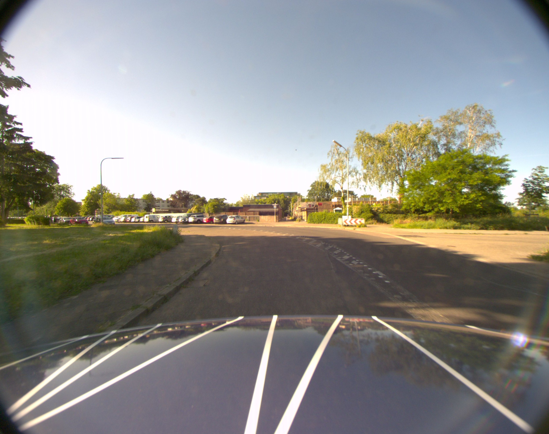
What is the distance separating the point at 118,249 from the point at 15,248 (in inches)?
200

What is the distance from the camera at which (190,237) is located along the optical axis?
46.1 ft

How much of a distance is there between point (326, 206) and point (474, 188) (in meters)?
18.4

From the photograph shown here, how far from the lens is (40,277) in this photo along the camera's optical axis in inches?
155

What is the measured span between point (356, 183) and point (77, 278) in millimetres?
25527

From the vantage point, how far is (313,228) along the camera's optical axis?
1987 cm

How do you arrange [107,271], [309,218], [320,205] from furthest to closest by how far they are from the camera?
[320,205] > [309,218] > [107,271]

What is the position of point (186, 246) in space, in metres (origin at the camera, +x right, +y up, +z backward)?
(-4.55, -1.40, -9.89)

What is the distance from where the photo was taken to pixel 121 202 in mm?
69142

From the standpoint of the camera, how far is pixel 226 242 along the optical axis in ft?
39.2

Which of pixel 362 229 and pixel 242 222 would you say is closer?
pixel 362 229

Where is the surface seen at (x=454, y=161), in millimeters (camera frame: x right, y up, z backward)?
(14773, 4766, -15954)

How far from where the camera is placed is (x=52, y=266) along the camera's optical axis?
5320 millimetres

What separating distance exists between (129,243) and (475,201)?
22.3m

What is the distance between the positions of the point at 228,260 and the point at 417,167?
22369mm

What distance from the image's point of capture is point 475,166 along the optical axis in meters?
15.5

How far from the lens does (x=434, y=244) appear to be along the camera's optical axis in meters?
9.77

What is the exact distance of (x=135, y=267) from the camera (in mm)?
5795

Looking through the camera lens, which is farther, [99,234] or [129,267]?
[99,234]

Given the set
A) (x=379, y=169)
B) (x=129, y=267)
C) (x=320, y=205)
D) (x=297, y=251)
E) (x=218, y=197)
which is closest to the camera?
(x=129, y=267)

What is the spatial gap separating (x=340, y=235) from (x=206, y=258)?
9.47m

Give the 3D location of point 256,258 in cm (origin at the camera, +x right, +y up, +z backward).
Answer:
(-73, -151, -749)

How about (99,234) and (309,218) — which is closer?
(99,234)
